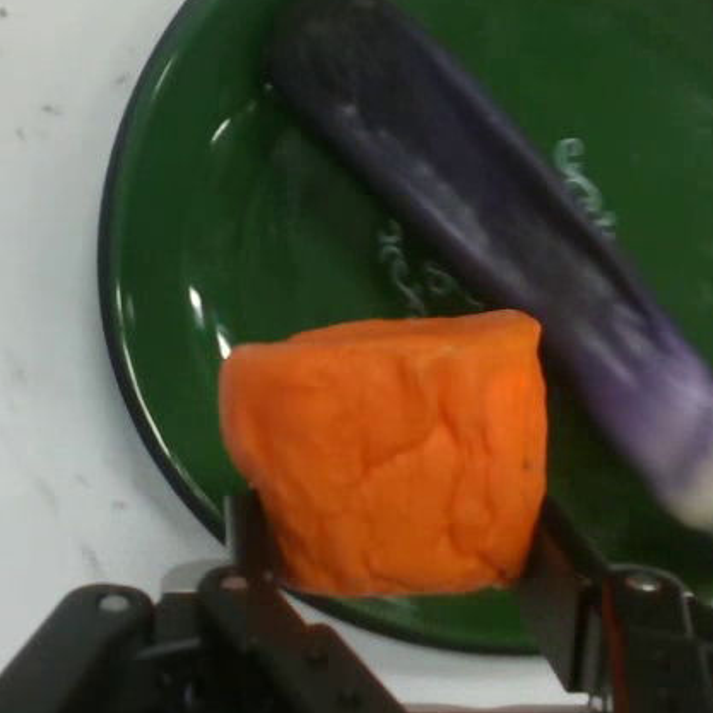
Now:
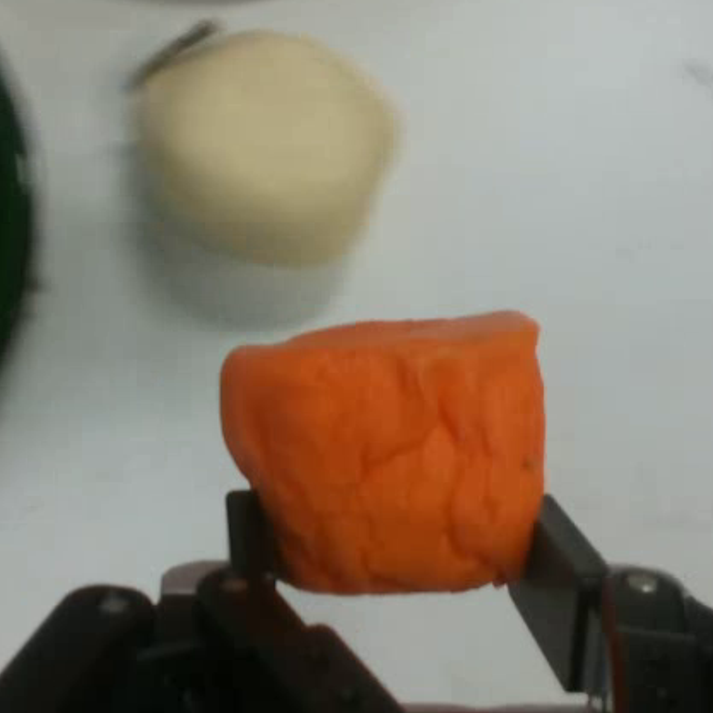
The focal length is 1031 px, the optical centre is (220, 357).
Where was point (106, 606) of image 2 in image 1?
on the gripper
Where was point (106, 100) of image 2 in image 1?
out of view
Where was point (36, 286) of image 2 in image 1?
out of view
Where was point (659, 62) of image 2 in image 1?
out of view
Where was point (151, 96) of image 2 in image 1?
out of view
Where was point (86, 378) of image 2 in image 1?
out of view
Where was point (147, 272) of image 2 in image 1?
out of view
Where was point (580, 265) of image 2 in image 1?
out of view
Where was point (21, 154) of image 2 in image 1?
out of view
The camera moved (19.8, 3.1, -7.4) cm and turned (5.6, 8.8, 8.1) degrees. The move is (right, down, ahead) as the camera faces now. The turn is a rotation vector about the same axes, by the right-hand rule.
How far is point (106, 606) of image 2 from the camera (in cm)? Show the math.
Match in image 1: it moves with the camera, so can't triangulate
Depth by eye ≈ 12.9 cm
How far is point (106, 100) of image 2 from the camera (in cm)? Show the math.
Match in image 1: out of view, so can't triangulate
Depth by eye ≈ 39.3 cm
